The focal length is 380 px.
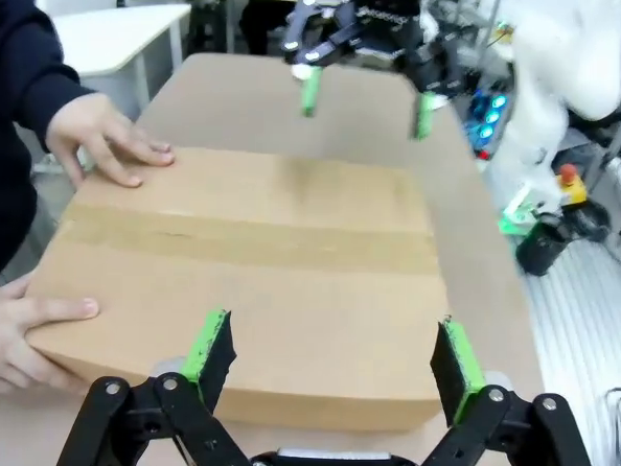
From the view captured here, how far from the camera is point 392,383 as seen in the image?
240 millimetres

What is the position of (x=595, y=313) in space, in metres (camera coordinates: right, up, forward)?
(0.559, -0.159, 0.586)

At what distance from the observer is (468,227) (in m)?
0.498

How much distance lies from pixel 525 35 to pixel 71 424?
0.853 meters

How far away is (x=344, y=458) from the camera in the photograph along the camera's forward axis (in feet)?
0.261

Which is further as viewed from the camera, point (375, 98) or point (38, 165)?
point (38, 165)

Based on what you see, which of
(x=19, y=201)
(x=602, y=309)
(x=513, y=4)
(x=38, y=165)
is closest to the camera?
(x=19, y=201)

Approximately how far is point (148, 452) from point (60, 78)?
388mm

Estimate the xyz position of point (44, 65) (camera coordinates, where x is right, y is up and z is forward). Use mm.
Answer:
(-291, 184, 314)

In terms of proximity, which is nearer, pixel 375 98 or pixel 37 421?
pixel 37 421

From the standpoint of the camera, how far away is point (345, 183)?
0.369 m

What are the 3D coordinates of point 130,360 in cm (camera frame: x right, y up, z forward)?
(-12.4, -8.9, 23.2)

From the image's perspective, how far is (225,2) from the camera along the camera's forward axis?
2230mm

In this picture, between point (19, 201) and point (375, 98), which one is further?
point (375, 98)

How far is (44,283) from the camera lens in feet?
0.855

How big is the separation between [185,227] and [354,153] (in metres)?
0.342

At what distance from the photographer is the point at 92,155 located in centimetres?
32.7

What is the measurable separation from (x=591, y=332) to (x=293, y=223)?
24.22 inches

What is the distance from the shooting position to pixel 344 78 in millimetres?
761

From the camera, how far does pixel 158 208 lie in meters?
0.328

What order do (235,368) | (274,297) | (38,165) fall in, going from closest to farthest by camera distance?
(235,368) → (274,297) → (38,165)

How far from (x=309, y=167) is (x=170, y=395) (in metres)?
0.311

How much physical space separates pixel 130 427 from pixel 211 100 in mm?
654
